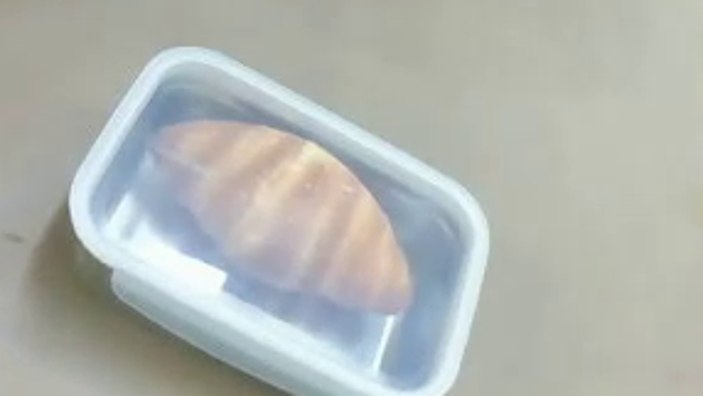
Does the croissant at <269, 198> span more than 1.4 in in width? Reply YES or NO. YES
To get the container at <318, 266> onto the croissant at <269, 198>, is the required image direction down or up? up
